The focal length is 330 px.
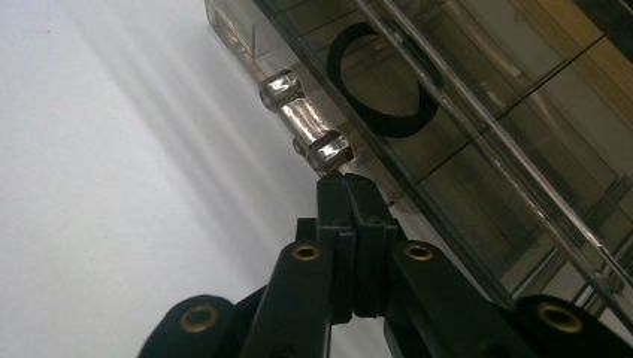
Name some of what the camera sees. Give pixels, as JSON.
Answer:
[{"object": "black ring", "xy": [381, 82]}]

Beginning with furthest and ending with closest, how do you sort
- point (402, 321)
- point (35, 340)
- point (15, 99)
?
point (15, 99), point (35, 340), point (402, 321)

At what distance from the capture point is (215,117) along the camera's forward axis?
7.31 inches

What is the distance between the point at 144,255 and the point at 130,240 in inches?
0.40

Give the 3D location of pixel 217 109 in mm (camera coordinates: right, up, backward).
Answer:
(-57, 41, -187)

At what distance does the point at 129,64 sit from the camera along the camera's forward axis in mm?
185

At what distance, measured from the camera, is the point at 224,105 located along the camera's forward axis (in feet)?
0.62

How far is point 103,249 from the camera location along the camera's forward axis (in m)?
0.15

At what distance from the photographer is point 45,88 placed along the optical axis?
171mm

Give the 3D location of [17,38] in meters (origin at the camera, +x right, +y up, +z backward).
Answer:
(-0.163, 0.078, -0.176)

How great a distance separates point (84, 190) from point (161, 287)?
0.06 meters

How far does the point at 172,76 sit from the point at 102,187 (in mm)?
73

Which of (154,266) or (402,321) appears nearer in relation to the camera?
(402,321)

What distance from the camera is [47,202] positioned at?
15.6 cm

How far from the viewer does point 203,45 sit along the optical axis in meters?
0.20

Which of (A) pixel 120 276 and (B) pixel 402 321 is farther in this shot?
(A) pixel 120 276

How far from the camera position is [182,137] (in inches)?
7.02

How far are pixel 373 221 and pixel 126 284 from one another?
0.13 metres
